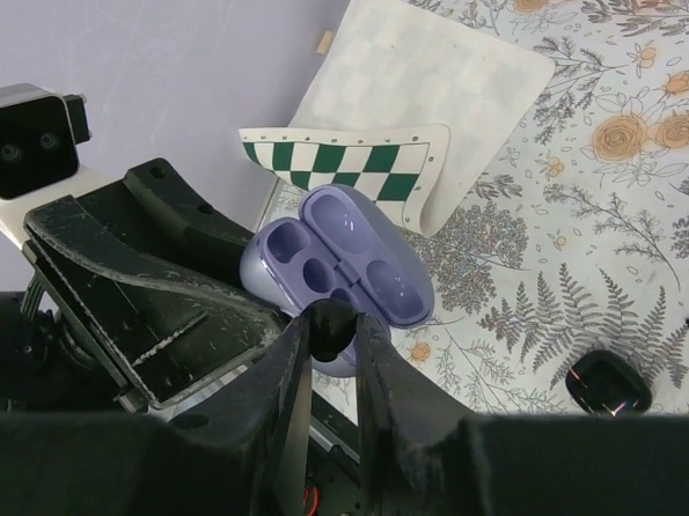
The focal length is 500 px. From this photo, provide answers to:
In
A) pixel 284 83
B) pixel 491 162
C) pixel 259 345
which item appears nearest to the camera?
pixel 259 345

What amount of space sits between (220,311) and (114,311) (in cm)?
5.7

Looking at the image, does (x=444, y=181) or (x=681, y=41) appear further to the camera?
(x=444, y=181)

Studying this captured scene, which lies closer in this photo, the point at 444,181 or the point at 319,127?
the point at 444,181

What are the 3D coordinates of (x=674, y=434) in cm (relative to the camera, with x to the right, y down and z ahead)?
(2.2, 1.2, 3.2)

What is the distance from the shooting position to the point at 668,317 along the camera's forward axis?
357 mm

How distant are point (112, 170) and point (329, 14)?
385 millimetres

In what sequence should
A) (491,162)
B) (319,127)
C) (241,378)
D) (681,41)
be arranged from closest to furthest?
1. (241,378)
2. (681,41)
3. (491,162)
4. (319,127)

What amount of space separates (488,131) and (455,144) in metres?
0.035

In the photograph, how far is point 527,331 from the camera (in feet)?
1.373

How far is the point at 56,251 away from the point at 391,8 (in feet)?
1.749

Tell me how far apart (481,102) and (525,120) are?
0.054 metres

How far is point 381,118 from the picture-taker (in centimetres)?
58.0

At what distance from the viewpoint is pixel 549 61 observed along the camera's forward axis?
0.460 metres

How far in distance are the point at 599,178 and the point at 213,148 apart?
48.6 centimetres

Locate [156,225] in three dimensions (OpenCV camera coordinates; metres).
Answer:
(-0.090, -0.016, 0.240)

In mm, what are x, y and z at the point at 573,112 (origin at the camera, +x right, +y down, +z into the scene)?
(198, -125, 436)

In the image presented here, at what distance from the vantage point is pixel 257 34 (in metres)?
0.674

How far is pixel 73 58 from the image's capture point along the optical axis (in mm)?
541

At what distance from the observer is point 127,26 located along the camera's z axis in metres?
0.566

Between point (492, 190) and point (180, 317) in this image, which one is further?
point (492, 190)

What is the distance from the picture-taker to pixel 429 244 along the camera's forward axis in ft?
1.646

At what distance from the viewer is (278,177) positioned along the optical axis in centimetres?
70.7
